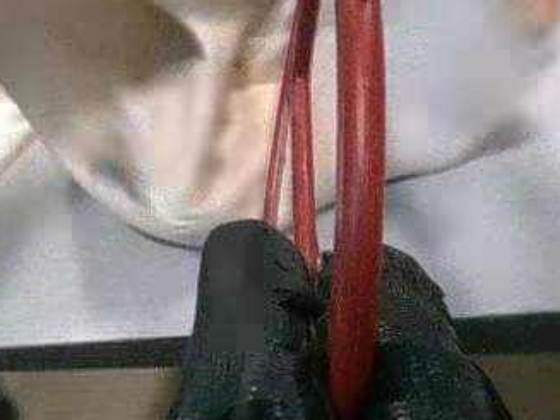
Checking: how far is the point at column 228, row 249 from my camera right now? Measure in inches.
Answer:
Roughly 3.3 in from the viewpoint.
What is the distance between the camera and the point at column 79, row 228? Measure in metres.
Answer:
Maybe 0.298 m.
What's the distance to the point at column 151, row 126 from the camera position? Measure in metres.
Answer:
I'd say 0.242 m.
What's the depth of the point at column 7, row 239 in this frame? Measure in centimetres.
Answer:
The point at column 7, row 239 sits about 32.5 cm away.
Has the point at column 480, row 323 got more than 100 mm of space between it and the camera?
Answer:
yes
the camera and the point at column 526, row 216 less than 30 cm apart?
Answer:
yes
